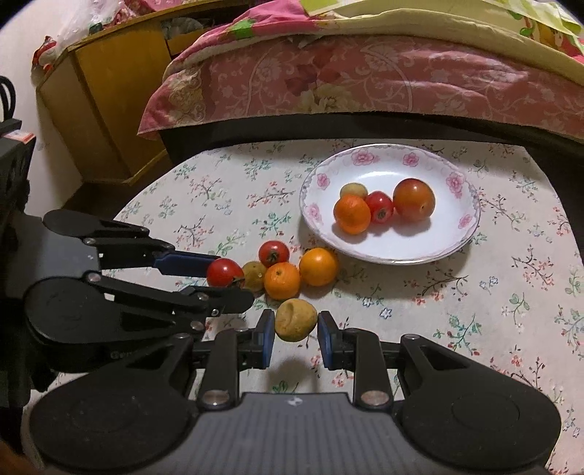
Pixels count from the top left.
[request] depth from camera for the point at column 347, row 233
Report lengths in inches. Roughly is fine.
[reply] 10 inches.
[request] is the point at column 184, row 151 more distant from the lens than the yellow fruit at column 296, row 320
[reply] Yes.
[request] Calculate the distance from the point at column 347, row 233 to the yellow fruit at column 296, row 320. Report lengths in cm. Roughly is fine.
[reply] 14 centimetres.
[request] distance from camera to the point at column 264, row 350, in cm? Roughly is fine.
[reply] 10 centimetres.
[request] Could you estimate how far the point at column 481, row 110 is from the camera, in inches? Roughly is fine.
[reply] 10 inches.
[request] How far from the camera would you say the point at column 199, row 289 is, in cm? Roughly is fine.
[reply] 15 centimetres.
